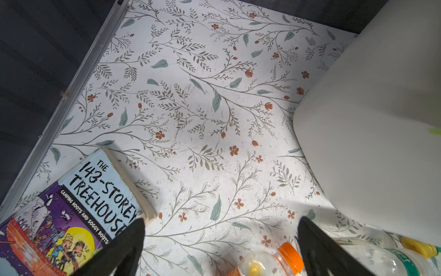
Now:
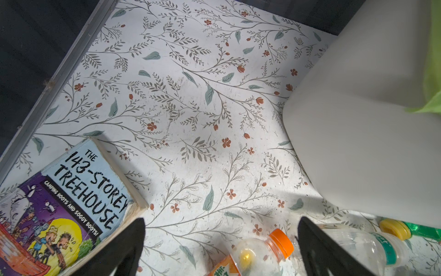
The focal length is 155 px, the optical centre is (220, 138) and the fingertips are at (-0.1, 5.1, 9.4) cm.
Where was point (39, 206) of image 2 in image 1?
[56, 214]
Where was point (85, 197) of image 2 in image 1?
[97, 206]
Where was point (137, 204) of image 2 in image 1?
[145, 215]
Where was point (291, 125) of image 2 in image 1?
[301, 132]
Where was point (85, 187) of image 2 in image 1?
[97, 196]
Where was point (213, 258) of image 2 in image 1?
[221, 269]
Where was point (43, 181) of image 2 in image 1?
[60, 191]
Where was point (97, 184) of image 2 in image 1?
[108, 194]
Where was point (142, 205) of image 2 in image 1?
[151, 215]
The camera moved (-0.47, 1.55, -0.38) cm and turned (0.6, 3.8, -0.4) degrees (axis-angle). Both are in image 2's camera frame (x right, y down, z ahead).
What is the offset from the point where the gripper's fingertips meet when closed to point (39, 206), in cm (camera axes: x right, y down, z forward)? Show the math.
In image 1: (56, 214)
Lens distortion: small
Without the rotation = (56, 214) rotated by (-0.6, -3.8, 0.4) degrees = (31, 221)
Shift in y = 221 - 206 = 15 px
Pixels from centre = 221 - 138 = 83 px
Depth = (focal length * move down - pixels from centre * move ahead) / shift = (155 * 1.55 - 83 * (-0.38)) / 15 = (240.25 - (-31.54)) / 15 = 271.79 / 15 = 18.1 cm
Right of the camera ~ -21.2 cm
Down from the camera ~ 7.5 cm
Offset = (right, down, depth) - fingertips = (-21.2, 7.5, 18.1) - (-0.1, 5.1, 9.4) = (-21.1, 2.4, 8.7) cm
Between the fingers? no
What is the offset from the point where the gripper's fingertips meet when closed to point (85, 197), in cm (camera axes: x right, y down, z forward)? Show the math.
In image 1: (97, 206)
Lens distortion: small
Without the rotation = (97, 206) rotated by (-0.6, -3.8, 0.4) degrees = (78, 211)
Shift in y = 211 - 197 = 14 px
Pixels from centre = 211 - 138 = 73 px
Depth = (focal length * move down - pixels from centre * move ahead) / shift = (155 * 1.55 - 73 * (-0.38)) / 14 = (240.25 - (-27.74)) / 14 = 267.99 / 14 = 19.1 cm
Right of the camera ~ -16.7 cm
Down from the camera ~ 6.8 cm
Offset = (right, down, depth) - fingertips = (-16.7, 6.8, 19.1) - (-0.1, 5.1, 9.4) = (-16.6, 1.7, 9.7) cm
Between the fingers? no
